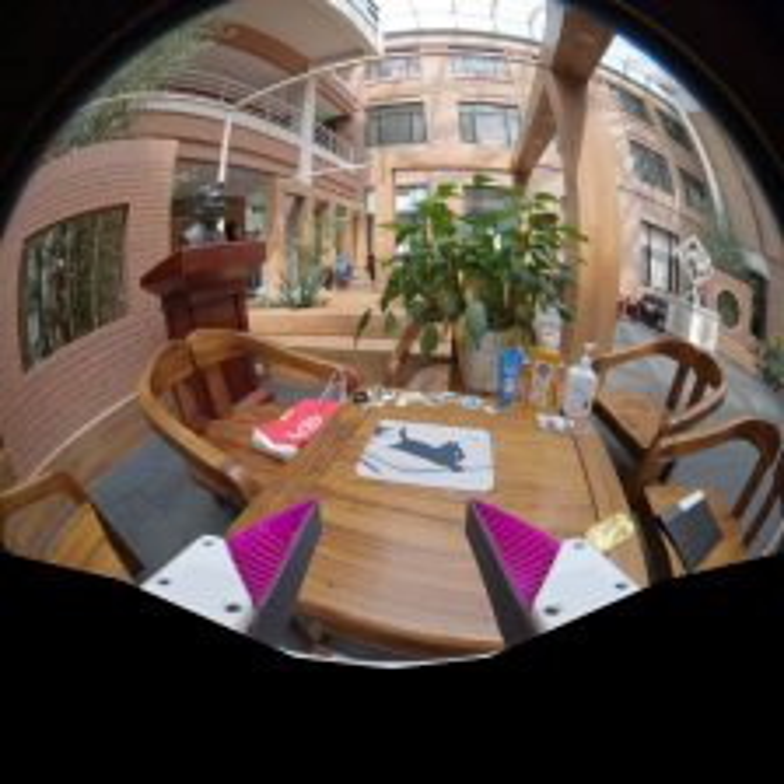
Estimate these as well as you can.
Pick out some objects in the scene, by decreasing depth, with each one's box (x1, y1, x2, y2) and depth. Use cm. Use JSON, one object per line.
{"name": "wooden chair", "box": [385, 322, 458, 392], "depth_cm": 151.4}
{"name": "red wooden pedestal", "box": [140, 242, 266, 420], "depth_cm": 127.1}
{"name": "dark bust statue", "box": [182, 182, 228, 245], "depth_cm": 116.6}
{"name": "red paper bag", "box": [252, 399, 343, 458], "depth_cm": 86.6}
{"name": "blue tube", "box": [497, 350, 522, 410], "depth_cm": 73.9}
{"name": "yellow packet", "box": [525, 346, 560, 410], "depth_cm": 69.8}
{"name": "white pump bottle", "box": [564, 343, 598, 416], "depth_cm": 68.1}
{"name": "white mouse pad", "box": [357, 420, 494, 490], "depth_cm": 63.1}
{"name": "wooden chair", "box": [136, 329, 340, 508], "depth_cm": 59.6}
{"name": "yellow packet", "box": [584, 514, 634, 553], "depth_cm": 36.4}

